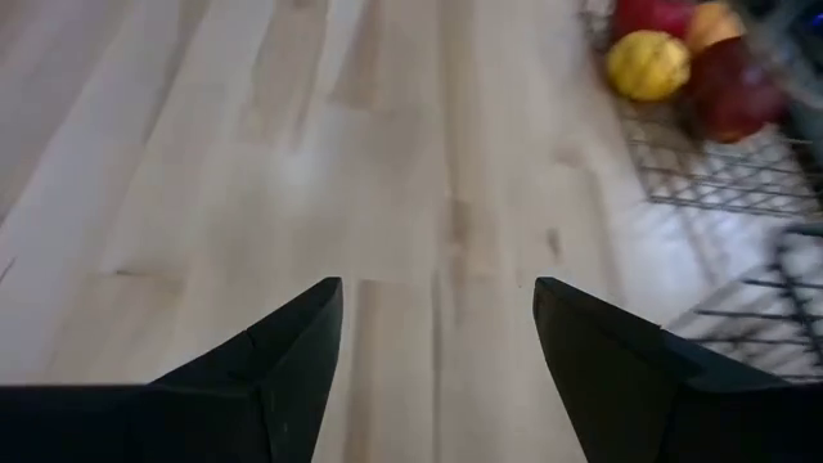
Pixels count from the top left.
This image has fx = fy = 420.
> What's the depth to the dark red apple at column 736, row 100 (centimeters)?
33.4 centimeters
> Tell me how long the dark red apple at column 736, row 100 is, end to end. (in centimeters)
8.2 centimeters
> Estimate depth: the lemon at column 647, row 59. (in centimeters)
34.9 centimeters
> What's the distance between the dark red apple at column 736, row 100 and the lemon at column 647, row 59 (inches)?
3.0 inches
